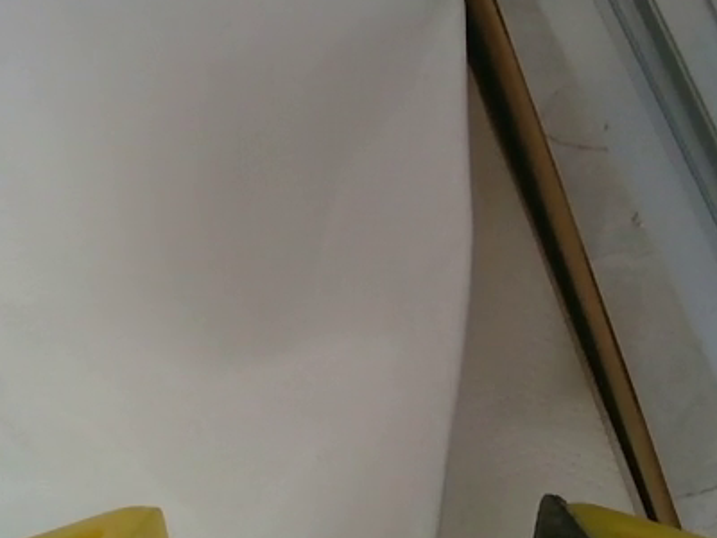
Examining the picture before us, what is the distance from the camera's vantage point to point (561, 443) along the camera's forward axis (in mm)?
111

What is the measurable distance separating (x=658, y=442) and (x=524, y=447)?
0.97 inches

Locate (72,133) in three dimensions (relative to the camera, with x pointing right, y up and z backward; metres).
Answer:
(-0.046, 0.022, -0.112)

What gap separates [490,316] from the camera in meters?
0.110

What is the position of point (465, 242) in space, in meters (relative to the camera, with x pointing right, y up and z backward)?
(0.016, 0.004, -0.107)

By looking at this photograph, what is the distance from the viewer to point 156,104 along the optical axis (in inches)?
4.33

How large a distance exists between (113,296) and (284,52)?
4.7 centimetres

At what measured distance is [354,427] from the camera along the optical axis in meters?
0.115

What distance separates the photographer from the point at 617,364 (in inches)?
4.47

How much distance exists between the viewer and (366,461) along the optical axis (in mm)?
115

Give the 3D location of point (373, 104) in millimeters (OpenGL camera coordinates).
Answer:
(2, 25, -107)

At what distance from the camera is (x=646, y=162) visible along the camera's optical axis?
0.114 m

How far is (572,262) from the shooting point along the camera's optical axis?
0.359 ft

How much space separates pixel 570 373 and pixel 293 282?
0.151 feet

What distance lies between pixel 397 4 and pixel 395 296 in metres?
0.044

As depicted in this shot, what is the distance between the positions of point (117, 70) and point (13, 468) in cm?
7.2

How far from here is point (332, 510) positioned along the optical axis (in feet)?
0.384

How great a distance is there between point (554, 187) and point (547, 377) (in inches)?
1.16
